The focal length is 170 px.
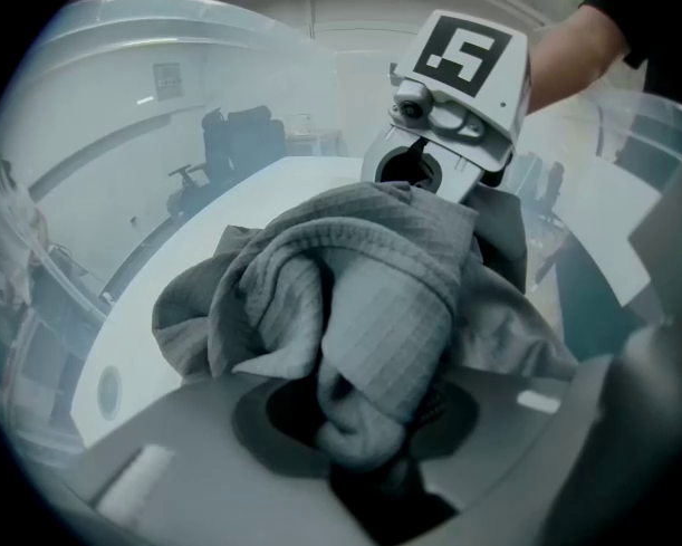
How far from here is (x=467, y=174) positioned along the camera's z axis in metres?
0.090

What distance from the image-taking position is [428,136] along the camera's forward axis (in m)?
0.096

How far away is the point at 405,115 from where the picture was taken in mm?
91

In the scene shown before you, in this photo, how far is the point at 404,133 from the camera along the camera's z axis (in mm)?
108

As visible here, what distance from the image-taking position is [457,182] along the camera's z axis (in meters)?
0.095

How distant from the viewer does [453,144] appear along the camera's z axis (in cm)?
8.7

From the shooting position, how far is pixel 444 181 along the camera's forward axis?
0.328ft

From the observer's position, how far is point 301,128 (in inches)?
54.24

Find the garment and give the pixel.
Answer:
[367,318]
